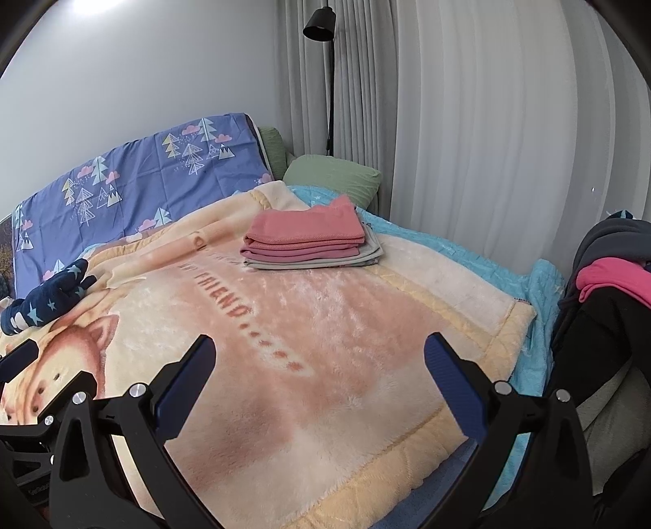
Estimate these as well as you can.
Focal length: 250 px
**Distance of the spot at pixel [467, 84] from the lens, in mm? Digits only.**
533

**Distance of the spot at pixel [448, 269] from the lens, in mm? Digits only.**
360

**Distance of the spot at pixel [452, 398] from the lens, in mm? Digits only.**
74

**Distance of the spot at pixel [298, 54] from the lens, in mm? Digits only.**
1014

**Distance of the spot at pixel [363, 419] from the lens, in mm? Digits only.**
190

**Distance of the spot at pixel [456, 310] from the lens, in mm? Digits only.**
296

